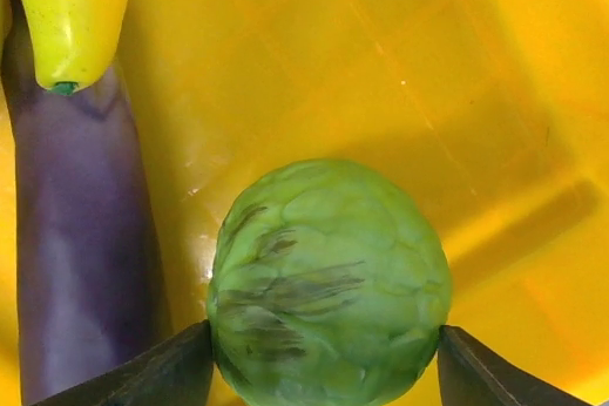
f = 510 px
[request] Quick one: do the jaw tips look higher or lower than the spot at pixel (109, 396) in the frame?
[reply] higher
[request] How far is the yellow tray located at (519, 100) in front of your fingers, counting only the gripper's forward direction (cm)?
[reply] ~6.1 centimeters
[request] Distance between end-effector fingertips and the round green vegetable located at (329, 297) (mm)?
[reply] ~28 millimeters
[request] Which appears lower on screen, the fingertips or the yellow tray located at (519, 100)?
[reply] the fingertips
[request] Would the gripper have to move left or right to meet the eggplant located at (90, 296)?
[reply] left
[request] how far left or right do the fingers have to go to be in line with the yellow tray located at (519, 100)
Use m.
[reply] right by 0.059 meters
